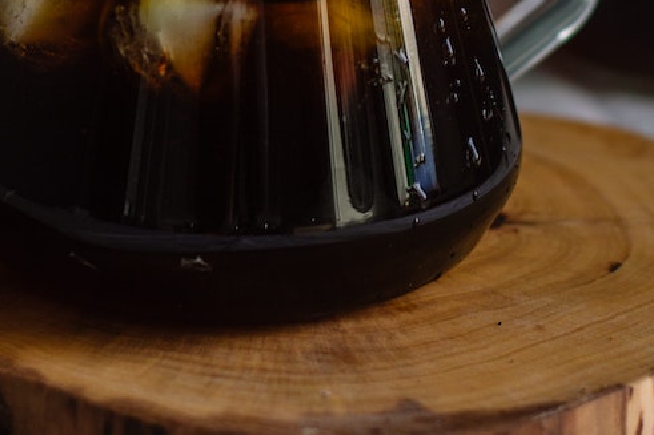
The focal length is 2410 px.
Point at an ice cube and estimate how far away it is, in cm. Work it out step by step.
Pixel: (183, 24)
Edge pixels: (117, 47), (252, 0)
Apparent size = sqrt((252 - 117)**2 + (47 - 0)**2) = 143 px
True size ~ 2.4 cm
Depth = focal length * true size / apparent size = 2410 * 2.4 / 143 = 40.4 cm
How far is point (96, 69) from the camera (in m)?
0.417
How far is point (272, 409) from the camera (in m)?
0.410
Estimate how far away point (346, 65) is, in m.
0.418
